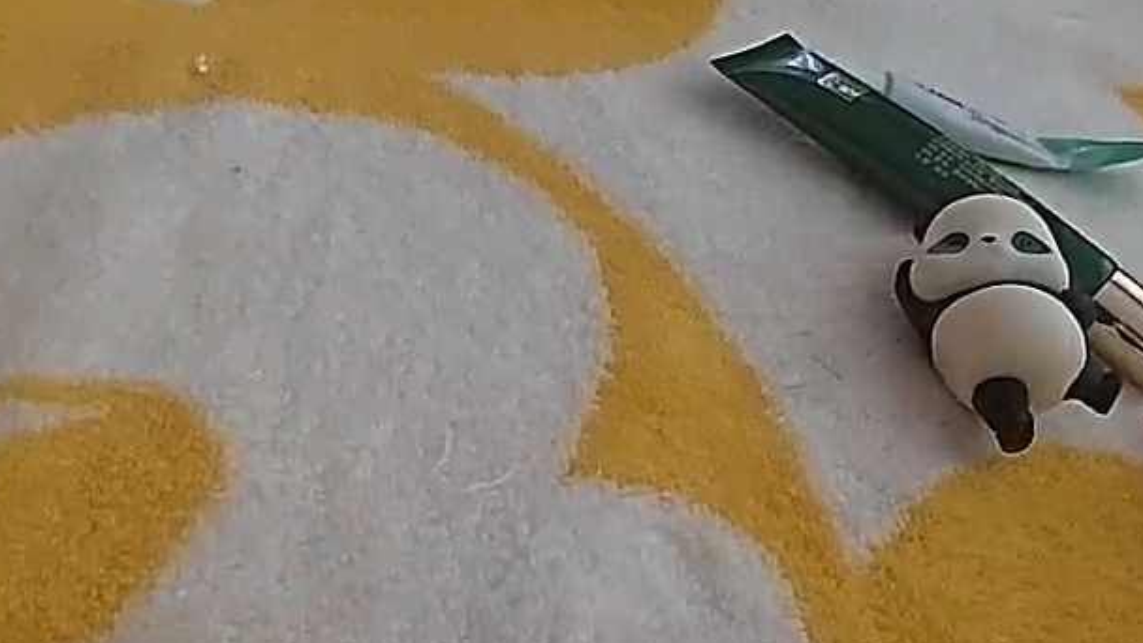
in the picture, is the panda down or up relative to the green tube?
down

Would the panda be narrow enough for fingers opened to 2.3 in?
yes

